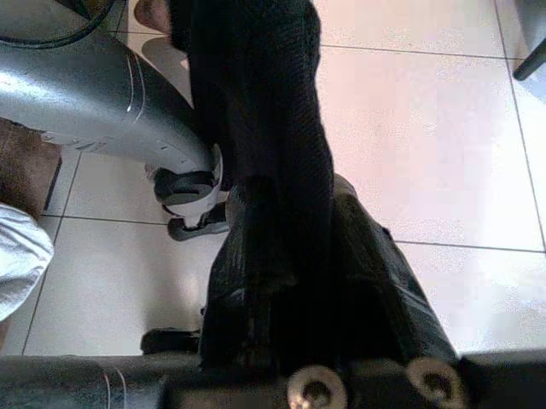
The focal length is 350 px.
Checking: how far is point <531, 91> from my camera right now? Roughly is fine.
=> Looks like 35 inches.
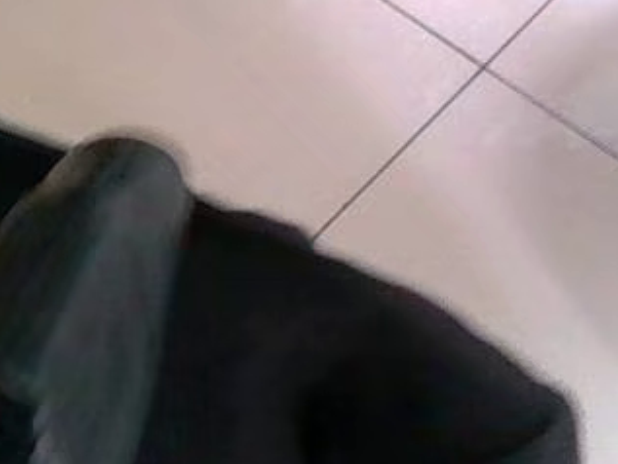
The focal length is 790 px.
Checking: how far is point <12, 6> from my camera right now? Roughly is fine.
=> Looks like 37 inches.
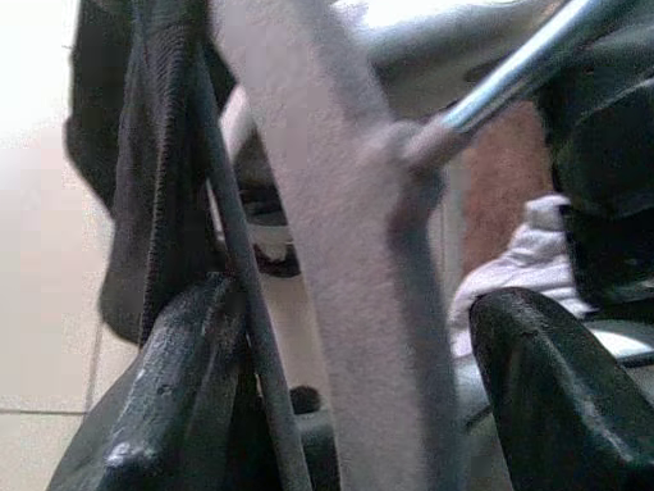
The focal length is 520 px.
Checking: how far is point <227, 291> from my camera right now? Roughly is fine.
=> Looks like 3 inches.
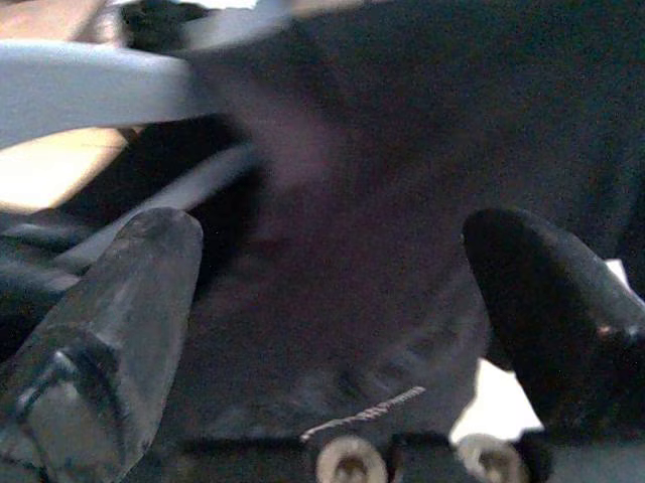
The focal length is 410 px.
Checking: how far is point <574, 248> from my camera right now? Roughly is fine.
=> Looks like 3 inches.
